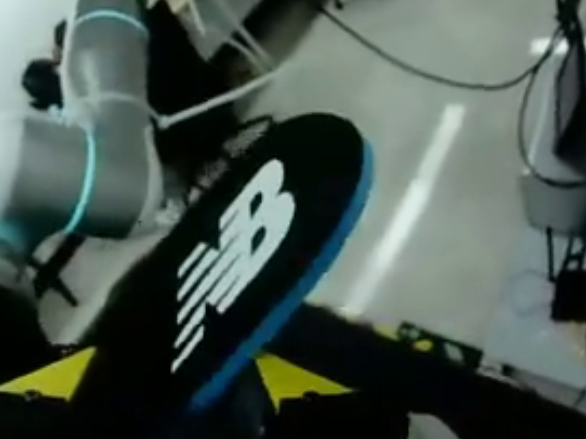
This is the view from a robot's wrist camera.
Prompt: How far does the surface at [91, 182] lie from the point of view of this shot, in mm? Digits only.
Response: 360

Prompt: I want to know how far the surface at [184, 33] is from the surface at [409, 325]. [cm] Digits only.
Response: 163.6

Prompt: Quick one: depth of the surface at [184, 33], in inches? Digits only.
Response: 79.5

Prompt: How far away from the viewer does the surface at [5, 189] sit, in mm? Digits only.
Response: 312

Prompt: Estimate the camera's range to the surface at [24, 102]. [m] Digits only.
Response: 2.515

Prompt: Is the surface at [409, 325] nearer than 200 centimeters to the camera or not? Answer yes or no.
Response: yes

